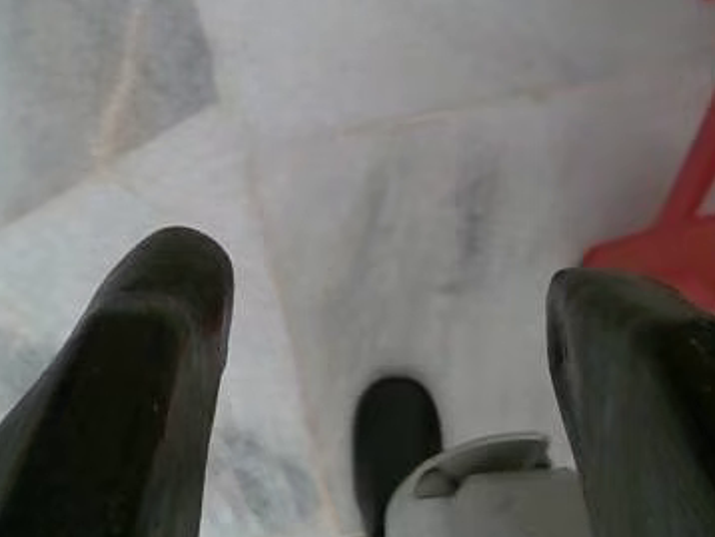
Q1. Quick one: depth of the spot at x=388, y=218?
A) 0.14 meters
B) 0.30 meters
C) 0.65 meters
A1. C

Q2. The spot at x=702, y=184 and the spot at x=562, y=340: distance?
A) 0.82 meters
B) 1.39 meters
C) 2.35 meters
D) 0.48 meters
A2. D

Q3. Who is nearer to the camera, the spot at x=352, y=274 or the spot at x=562, y=340?
A) the spot at x=562, y=340
B) the spot at x=352, y=274
A3. A

Q4. Which sits in front relative to the camera, the spot at x=292, y=254 or the spot at x=702, y=184?
A) the spot at x=292, y=254
B) the spot at x=702, y=184
A4. B

Q5. Could you estimate how far the spot at x=406, y=150 is from the camera?
A) 0.96 meters
B) 0.65 meters
A5. B

Q6. what is distance between the spot at x=416, y=348 and the spot at x=352, y=274
A) 0.08 meters
B) 0.02 meters
C) 0.04 meters
D) 0.01 meters
A6. A

Q7. Distance of the spot at x=416, y=348 from the lens?
A) 0.37 meters
B) 0.22 meters
C) 0.13 meters
D) 0.65 meters
A7. D

Q8. Please estimate how far the spot at x=388, y=218 lies from the spot at x=406, y=150.
A) 0.04 meters
B) 0.06 meters
A8. B

